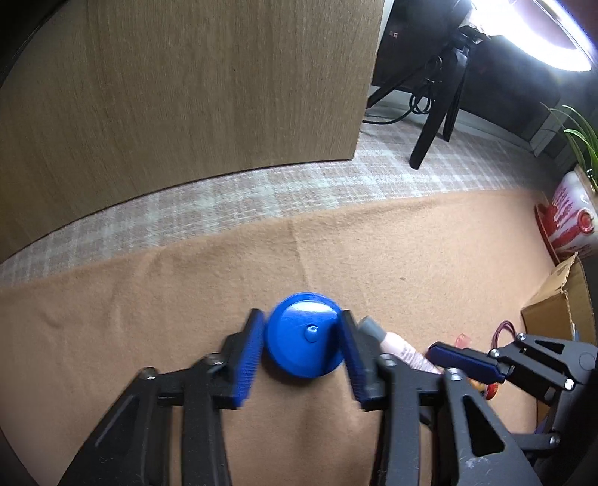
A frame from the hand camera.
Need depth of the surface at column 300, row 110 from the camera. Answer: Roughly 15 centimetres
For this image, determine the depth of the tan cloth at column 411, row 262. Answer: Roughly 17 centimetres
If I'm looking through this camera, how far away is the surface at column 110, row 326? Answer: Roughly 11 centimetres
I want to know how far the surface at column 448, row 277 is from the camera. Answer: Roughly 16 centimetres
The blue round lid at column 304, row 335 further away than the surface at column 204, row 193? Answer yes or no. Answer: No
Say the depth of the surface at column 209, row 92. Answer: Roughly 12 centimetres
